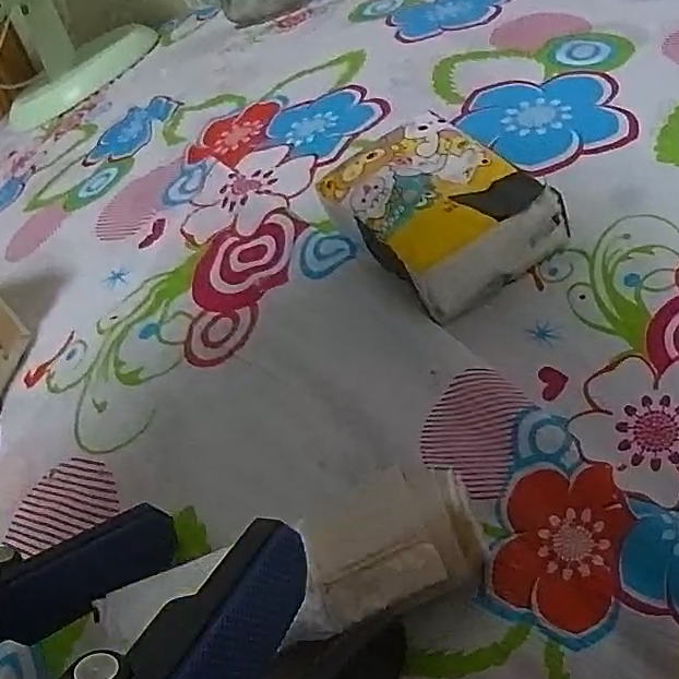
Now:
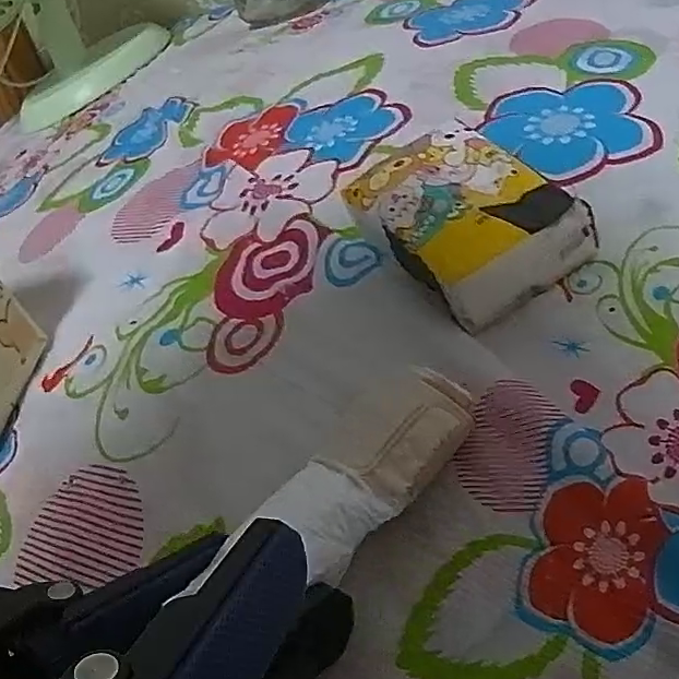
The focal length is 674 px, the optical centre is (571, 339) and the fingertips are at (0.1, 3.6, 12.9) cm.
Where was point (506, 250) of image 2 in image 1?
[474, 237]
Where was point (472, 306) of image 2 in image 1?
[441, 294]
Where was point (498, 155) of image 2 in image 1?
[469, 145]
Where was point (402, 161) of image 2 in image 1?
[375, 152]
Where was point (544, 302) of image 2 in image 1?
[515, 291]
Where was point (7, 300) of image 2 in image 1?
out of view
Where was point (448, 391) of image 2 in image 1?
[417, 380]
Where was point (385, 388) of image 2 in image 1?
[356, 377]
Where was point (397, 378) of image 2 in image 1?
[368, 368]
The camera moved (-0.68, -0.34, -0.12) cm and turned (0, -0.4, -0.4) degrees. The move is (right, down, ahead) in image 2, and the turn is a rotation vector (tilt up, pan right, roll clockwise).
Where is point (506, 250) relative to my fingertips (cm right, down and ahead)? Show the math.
In image 1: (474, 237)
Lens distortion: small
Without the rotation = (474, 237) rotated by (0, 0.4, 0.4) degrees = (480, 236)
Disparity in x = 480 − 506 = -26 px
Pixels from centre = 480 − 571 = -91 px
Depth = (focal length × move right − pixels from centre × move ahead) / disparity = (674 × (-0.68) − (-91) × (-0.12)) / (-26) = (-458.32 − 10.92) / (-26) = -469.24 / (-26) = 18.0 cm
Right of the camera = (x − centre x) × depth / focal length = (506 − 571) × 18.0 / 674 = -1.7 cm
Down from the camera = (y − centre y) × depth / focal length = (250 − 339) × 18.0 / 674 = -2.4 cm
From the fingertips = (right, down, depth) − fingertips = (-1.7, -2.4, 18.0) − (0.1, 3.6, 12.9) = (-1.8, -6.0, 5.1) cm
Would the fingertips close on that exact spot? no
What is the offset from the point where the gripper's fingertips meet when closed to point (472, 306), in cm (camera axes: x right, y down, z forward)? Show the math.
In image 1: (441, 294)
Lens distortion: small
Without the rotation = (441, 294) rotated by (0, 0.4, 0.4) degrees = (446, 293)
Disparity in x = 446 − 472 = -26 px
Pixels from centre = 446 − 571 = -125 px
Depth = (focal length × move right − pixels from centre × move ahead) / disparity = (674 × (-0.68) − (-125) × (-0.12)) / (-26) = (-458.32 − 15) / (-26) = -473.32 / (-26) = 18.2 cm
Right of the camera = (x − centre x) × depth / focal length = (472 − 571) × 18.2 / 674 = -2.7 cm
Down from the camera = (y − centre y) × depth / focal length = (306 − 339) × 18.2 / 674 = -0.9 cm
From the fingertips = (right, down, depth) − fingertips = (-2.7, -0.9, 18.2) − (0.1, 3.6, 12.9) = (-2.8, -4.5, 5.3) cm
Would the fingertips close on that exact spot? no
